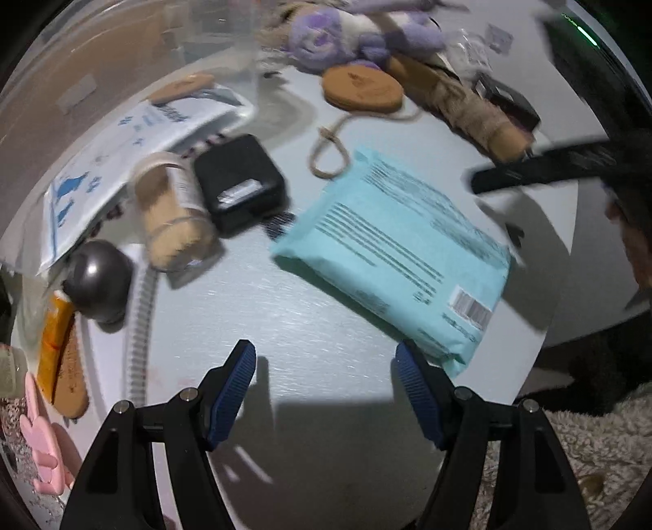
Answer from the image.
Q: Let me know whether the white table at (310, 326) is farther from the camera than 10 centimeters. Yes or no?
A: Yes.
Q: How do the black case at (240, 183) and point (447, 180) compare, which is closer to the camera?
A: black case at (240, 183)
